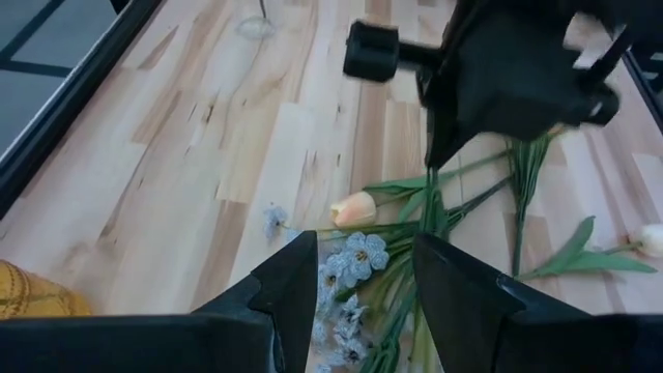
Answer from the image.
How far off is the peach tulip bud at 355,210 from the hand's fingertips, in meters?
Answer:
Distance is 0.209m.
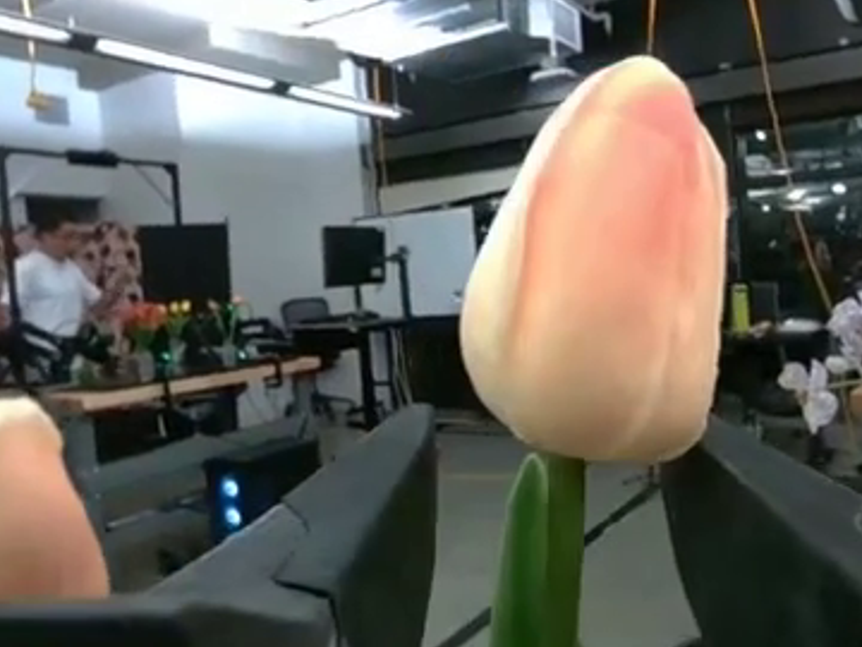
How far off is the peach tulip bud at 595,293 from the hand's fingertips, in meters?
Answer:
Distance is 0.033m.
